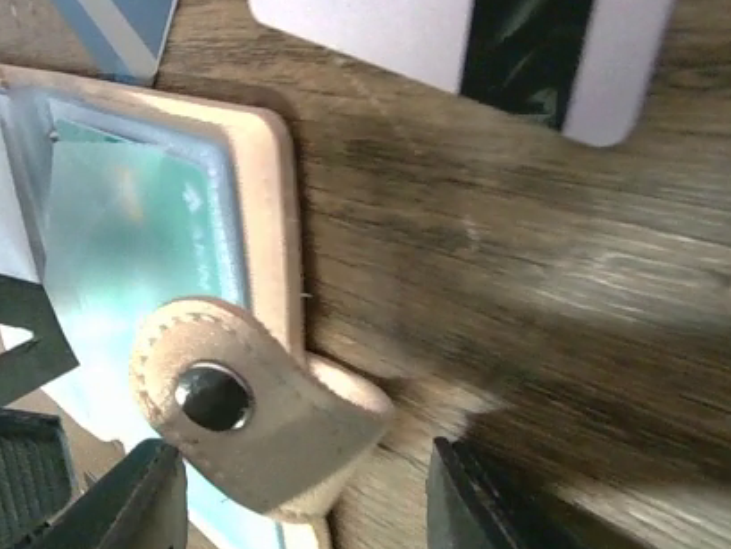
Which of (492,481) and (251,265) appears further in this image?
(251,265)

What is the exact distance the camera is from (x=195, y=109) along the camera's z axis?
0.339 feet

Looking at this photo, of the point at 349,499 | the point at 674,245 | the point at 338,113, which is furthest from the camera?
the point at 349,499

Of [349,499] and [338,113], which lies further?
[349,499]

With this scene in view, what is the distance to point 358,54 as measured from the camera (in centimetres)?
8.2

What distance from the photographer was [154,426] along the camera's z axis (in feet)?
0.284

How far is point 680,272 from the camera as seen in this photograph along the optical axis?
0.217ft

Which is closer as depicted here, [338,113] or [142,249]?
[338,113]

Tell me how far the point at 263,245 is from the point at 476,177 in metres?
0.038

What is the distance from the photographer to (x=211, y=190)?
0.102 meters

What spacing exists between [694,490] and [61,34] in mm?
133

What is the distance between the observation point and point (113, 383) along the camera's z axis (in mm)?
160

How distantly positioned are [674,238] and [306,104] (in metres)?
0.049

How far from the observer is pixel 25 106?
0.142 metres

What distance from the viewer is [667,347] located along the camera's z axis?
0.231 feet

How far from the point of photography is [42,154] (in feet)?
0.471

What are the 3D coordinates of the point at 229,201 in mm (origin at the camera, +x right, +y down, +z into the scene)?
(-20, -11, 103)

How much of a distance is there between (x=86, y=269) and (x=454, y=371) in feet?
0.298

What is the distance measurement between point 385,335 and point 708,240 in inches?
1.84

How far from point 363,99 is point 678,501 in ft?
0.183

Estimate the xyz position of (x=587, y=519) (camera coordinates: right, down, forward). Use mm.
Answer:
(26, 29, 86)

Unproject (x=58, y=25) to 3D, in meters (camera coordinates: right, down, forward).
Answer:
(-0.063, -0.051, 0.135)

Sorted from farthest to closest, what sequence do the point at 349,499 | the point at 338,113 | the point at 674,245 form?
the point at 349,499 > the point at 338,113 > the point at 674,245
